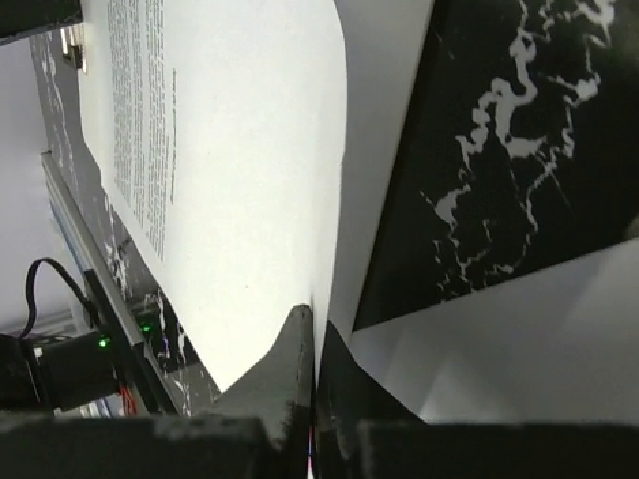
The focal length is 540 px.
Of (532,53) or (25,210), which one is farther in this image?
(25,210)

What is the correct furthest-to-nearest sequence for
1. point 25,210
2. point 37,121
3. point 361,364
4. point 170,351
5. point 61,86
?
point 25,210 → point 37,121 → point 61,86 → point 170,351 → point 361,364

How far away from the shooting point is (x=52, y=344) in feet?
1.54

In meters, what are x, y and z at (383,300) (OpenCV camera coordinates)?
(0.017, 0.016, 0.142)

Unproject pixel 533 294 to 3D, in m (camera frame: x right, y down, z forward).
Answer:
(0.041, 0.011, 0.101)

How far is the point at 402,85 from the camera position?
0.12 m

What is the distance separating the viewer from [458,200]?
4.40 inches

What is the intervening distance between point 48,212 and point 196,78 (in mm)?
624

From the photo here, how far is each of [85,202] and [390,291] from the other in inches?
16.78

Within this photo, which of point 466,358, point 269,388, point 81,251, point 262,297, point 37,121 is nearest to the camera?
point 269,388

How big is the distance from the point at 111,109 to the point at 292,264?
7.85 inches

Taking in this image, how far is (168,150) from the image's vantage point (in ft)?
0.77

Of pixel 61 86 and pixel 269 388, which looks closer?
pixel 269 388

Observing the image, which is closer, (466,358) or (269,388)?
(269,388)

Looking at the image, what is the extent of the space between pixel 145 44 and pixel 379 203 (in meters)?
0.16

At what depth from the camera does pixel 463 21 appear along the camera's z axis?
100 mm

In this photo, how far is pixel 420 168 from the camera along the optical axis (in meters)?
0.12

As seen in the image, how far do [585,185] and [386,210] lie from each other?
0.171 ft

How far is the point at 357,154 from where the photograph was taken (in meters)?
0.13

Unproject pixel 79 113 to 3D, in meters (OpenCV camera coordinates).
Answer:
(-0.183, -0.096, 0.409)

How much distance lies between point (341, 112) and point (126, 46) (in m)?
0.17

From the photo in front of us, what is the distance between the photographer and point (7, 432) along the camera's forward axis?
3.1cm

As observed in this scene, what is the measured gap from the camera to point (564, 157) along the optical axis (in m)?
0.09
